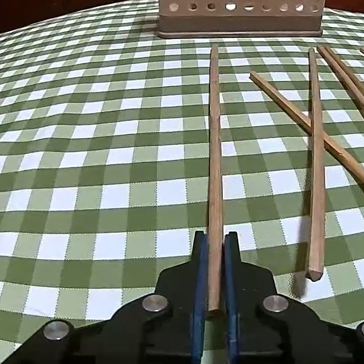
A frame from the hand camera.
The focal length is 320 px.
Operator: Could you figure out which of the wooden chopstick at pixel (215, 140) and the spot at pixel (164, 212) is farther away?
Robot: the wooden chopstick at pixel (215, 140)
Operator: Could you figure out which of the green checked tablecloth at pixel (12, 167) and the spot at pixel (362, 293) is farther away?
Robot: the green checked tablecloth at pixel (12, 167)
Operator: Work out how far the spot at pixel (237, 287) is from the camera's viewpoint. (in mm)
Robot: 91 mm
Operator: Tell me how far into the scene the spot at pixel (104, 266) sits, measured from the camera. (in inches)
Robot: 5.2 in
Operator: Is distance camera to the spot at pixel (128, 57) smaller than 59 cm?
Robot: yes
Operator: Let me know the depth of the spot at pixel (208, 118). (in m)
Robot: 0.202 m
